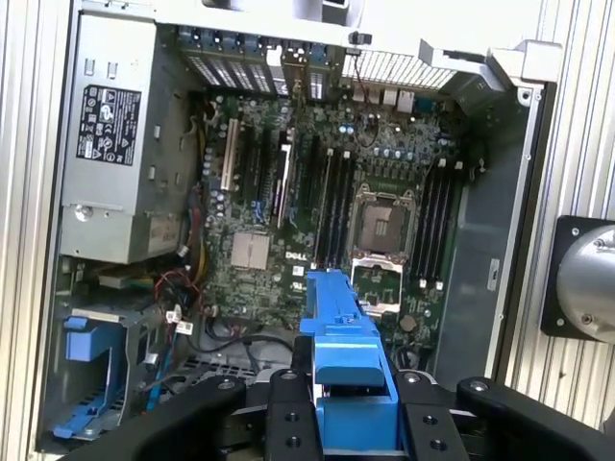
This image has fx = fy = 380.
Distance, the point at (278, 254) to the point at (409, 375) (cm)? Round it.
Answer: ~38 centimeters
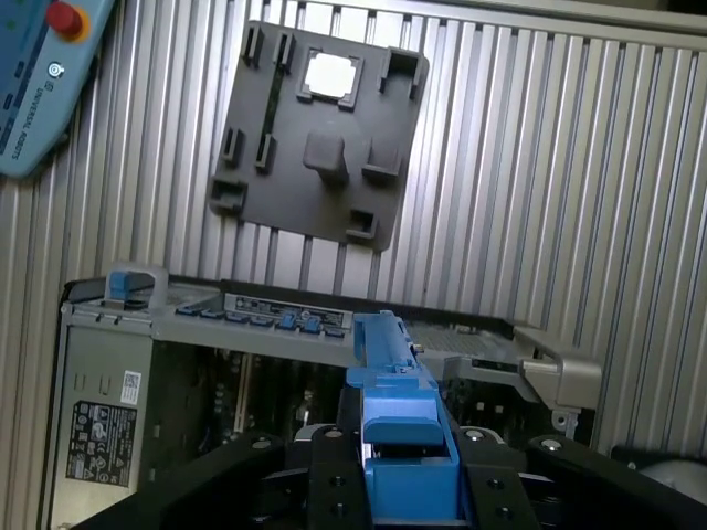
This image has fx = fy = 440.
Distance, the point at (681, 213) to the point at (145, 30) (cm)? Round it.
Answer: ~64 centimeters
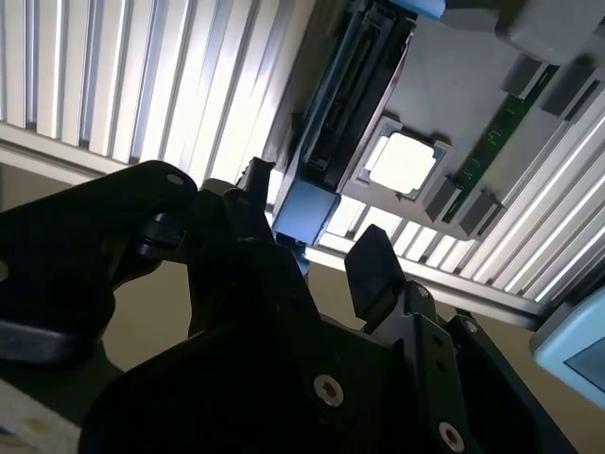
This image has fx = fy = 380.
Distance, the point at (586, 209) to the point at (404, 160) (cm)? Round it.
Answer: ~18 centimeters
